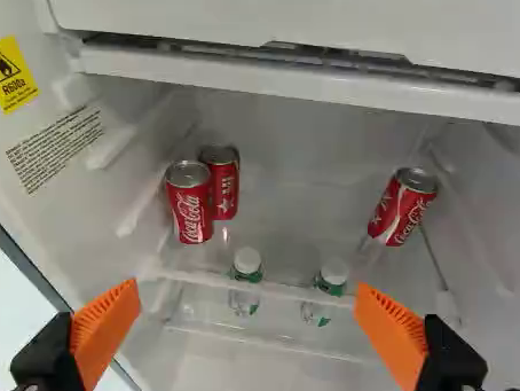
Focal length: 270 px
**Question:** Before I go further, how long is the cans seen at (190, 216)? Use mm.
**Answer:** I'd say 113 mm.

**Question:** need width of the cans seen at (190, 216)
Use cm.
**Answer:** Approximately 5.1 cm.

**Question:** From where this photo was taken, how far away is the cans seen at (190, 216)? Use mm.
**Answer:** Depth: 343 mm.

